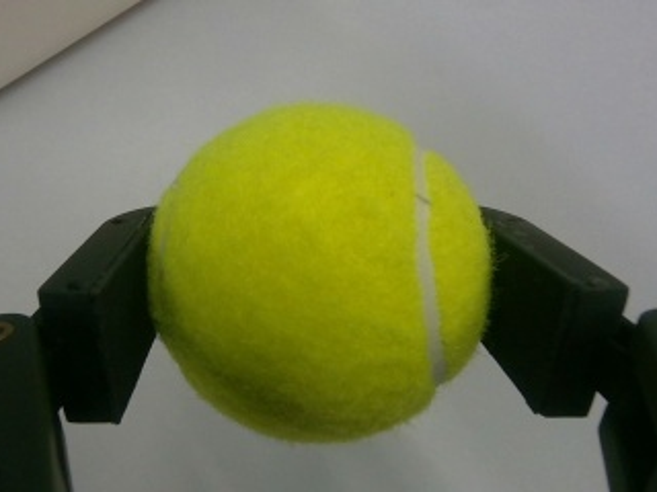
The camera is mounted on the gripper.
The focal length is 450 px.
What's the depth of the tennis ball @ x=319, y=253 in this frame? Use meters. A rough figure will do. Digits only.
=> 0.07
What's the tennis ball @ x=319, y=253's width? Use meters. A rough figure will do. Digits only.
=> 0.06
